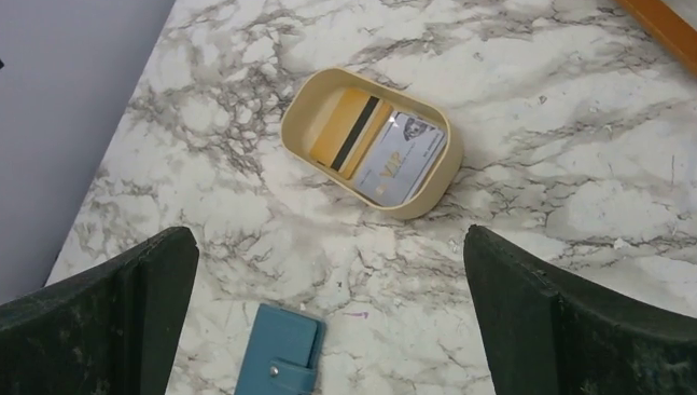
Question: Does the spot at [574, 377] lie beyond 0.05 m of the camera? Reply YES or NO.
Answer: YES

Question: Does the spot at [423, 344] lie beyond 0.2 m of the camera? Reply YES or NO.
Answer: YES

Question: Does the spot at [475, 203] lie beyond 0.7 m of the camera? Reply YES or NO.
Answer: NO

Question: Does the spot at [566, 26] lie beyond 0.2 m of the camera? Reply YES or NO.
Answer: YES

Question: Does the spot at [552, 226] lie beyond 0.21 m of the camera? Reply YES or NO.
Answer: YES

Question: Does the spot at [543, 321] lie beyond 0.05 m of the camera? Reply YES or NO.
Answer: YES

